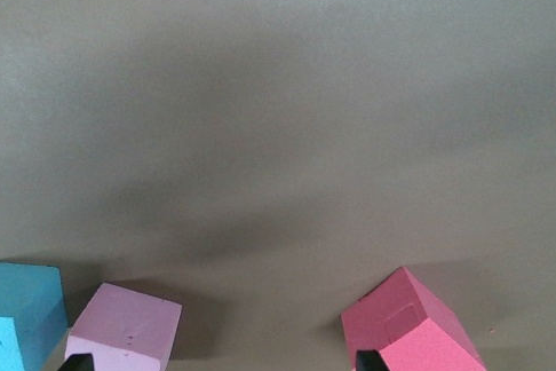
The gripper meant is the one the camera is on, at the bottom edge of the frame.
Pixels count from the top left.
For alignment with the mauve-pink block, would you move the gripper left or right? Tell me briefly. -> Looks like left.
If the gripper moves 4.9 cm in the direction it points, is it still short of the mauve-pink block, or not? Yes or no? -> Yes
